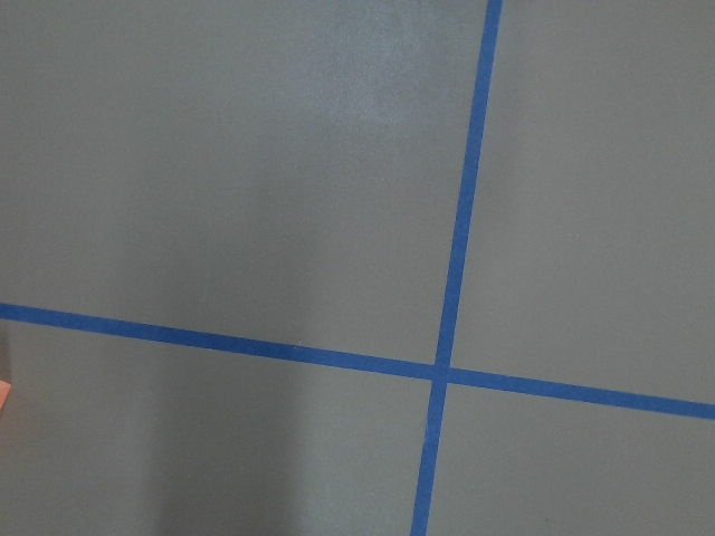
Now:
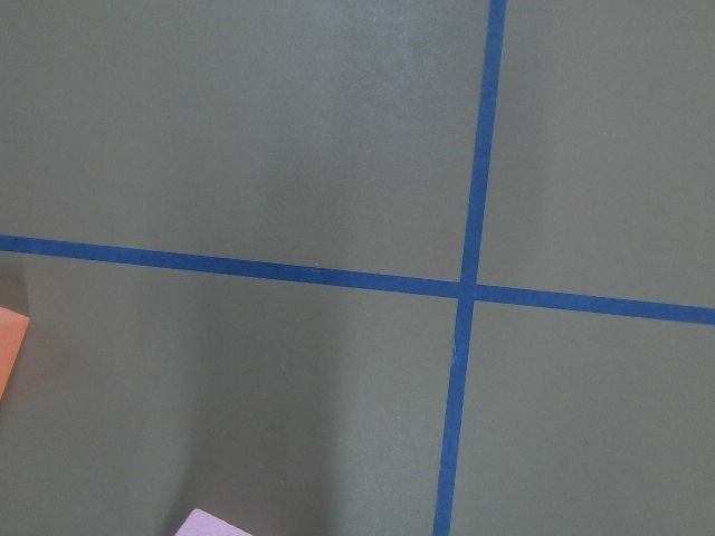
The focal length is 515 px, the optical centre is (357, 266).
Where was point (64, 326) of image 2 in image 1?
[44, 394]
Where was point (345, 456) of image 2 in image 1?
[318, 530]
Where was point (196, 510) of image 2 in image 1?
out of view
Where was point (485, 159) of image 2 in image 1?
[462, 249]
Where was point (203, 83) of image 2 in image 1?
[197, 163]
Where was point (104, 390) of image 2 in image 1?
[82, 459]
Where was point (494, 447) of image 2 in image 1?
[461, 524]
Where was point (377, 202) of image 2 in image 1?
[359, 286]
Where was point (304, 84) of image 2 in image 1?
[295, 170]
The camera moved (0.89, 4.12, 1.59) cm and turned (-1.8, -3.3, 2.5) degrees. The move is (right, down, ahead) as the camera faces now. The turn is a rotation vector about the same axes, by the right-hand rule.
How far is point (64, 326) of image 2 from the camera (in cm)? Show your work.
Same point in image 1: (44, 394)
Lens distortion: small
Corrected for the turn = (44, 394) rotated by (1.8, 3.3, -2.5) degrees = (91, 385)
Shift in y = 385 − 326 = 59 px
Pixels from centre = 385 − 266 = 119 px
Depth = (focal length × move down − pixels from centre × move ahead) / shift = (515 × 4.12 − 119 × 1.59) / 59 = (2121.8 − 189.21) / 59 = 1932.59 / 59 = 32.8 cm
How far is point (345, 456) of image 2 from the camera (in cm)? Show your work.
Same point in image 1: (318, 530)
Lens distortion: small
Corrected for the turn = (318, 530) rotated by (1.8, 3.3, -2.5) degrees = (359, 510)
Shift in y = 510 − 456 = 54 px
Pixels from centre = 510 − 266 = 244 px
Depth = (focal length × move down − pixels from centre × move ahead) / shift = (515 × 4.12 − 244 × 1.59) / 54 = (2121.8 − 387.96) / 54 = 1733.84 / 54 = 32.1 cm
